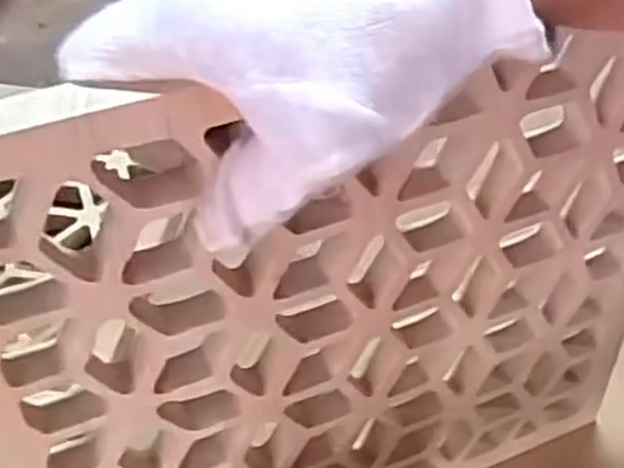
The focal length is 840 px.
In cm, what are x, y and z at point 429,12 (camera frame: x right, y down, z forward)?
(2.9, -5.4, 21.1)

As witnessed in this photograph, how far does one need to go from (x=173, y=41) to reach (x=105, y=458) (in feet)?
0.569

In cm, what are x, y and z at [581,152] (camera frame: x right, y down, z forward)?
(10.5, -3.1, 32.4)

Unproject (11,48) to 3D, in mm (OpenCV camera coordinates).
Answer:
(-252, -154, 740)

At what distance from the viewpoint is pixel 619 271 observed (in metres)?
0.388

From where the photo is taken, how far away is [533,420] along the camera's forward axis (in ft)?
1.483

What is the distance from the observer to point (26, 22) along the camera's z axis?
76.6 centimetres

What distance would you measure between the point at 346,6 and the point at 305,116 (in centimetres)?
2.9

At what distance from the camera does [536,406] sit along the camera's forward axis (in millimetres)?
442

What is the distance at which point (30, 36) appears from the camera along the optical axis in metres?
0.754

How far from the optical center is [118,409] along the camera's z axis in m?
0.304

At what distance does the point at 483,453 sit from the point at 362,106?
0.287 m

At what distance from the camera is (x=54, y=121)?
0.745 feet

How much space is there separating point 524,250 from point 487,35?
0.162 meters

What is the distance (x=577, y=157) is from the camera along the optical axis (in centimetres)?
32.5
